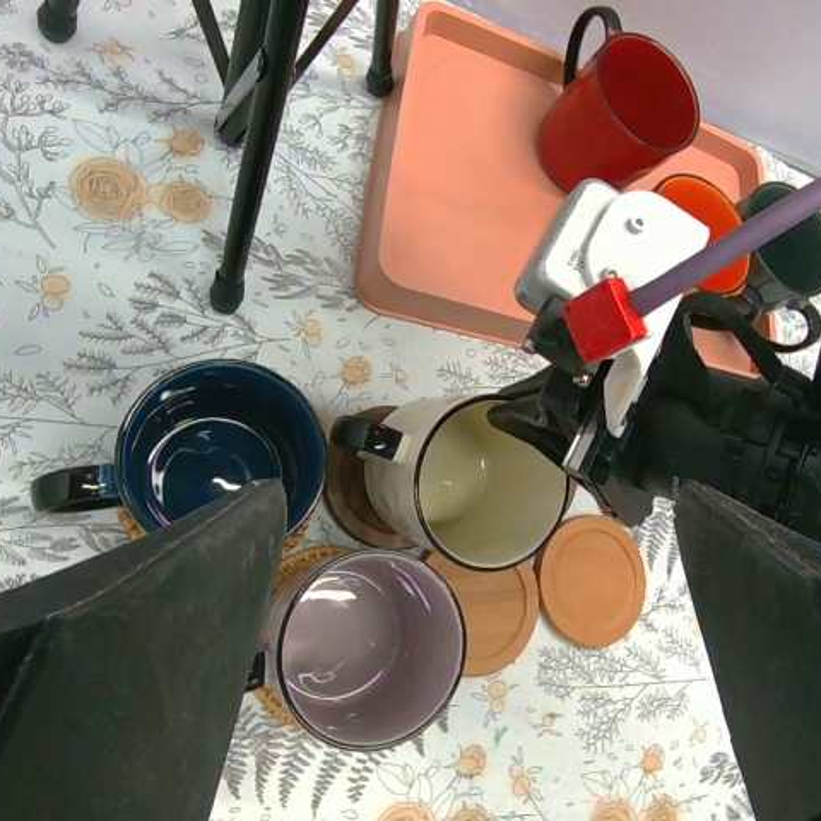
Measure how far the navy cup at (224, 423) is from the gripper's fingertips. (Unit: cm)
Around 25.7 cm.
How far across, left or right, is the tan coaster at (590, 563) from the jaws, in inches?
2.9 in right.
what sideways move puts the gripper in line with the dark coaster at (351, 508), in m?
0.081 m left.
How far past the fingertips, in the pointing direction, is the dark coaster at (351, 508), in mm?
Around 132 mm.
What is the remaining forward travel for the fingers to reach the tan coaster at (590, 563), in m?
Around 0.140 m.
